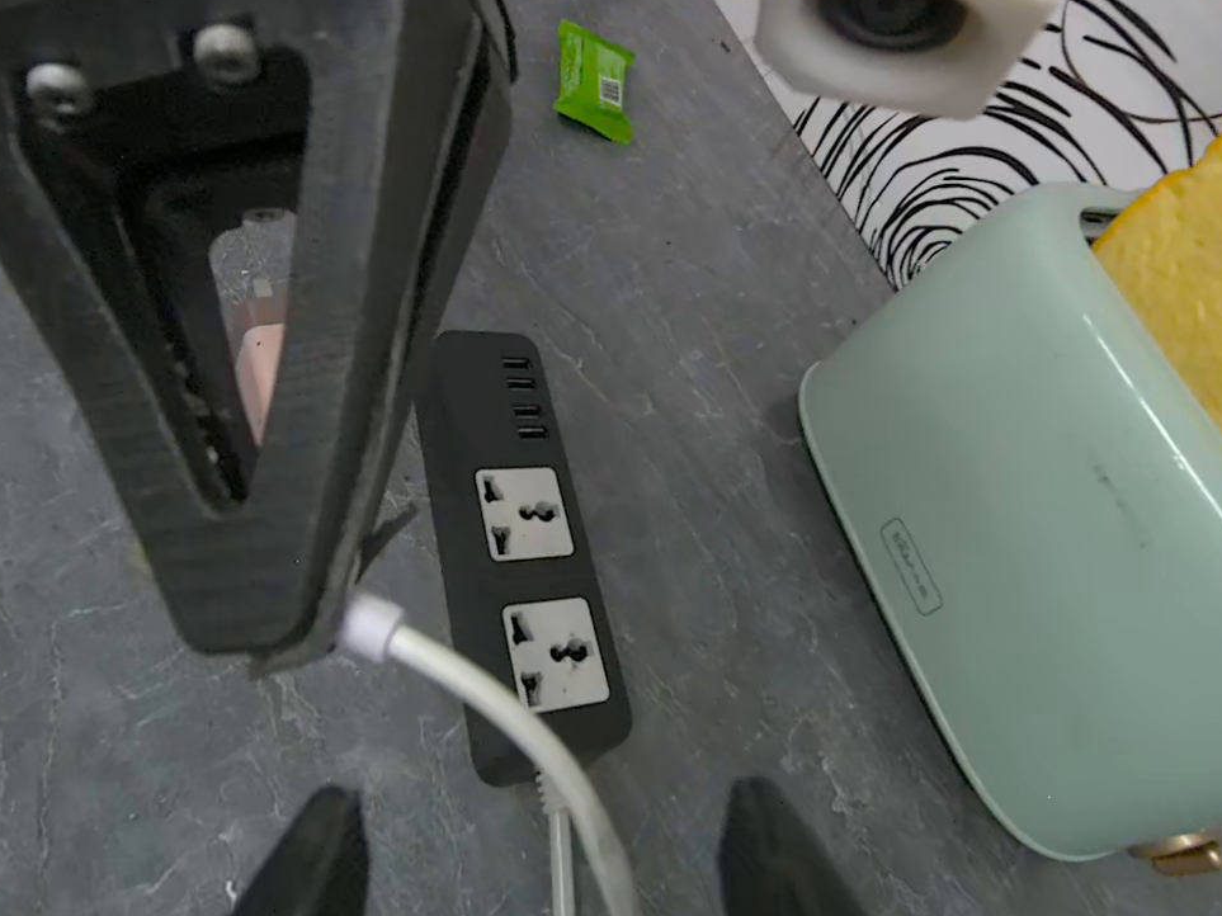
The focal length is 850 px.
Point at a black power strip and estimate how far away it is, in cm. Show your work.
Location: (532, 627)
Edges: (441, 564), (586, 528)
Apparent size = √((586 − 441)² + (564 − 528)²) = 149 px
Physical size ≈ 5.6 cm
Distance = focal length × physical size / apparent size = 850 × 5.6 / 149 = 31.9 cm
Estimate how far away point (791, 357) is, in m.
0.484
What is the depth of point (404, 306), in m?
0.101
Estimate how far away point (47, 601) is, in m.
0.268
